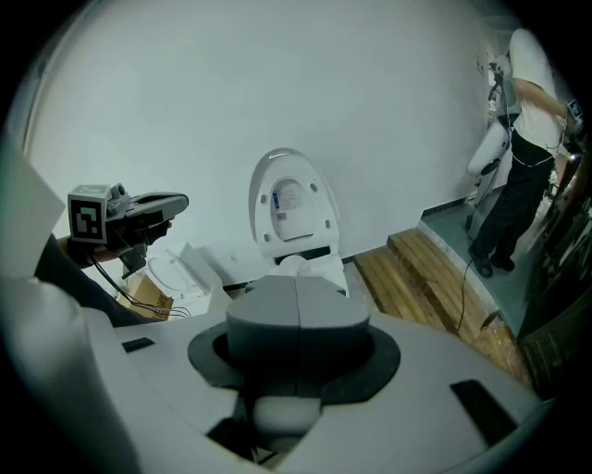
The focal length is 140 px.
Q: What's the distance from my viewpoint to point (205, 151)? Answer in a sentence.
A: It's 545mm away.
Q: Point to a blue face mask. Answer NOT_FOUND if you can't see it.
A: NOT_FOUND
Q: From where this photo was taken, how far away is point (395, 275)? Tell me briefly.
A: Looks like 961mm.
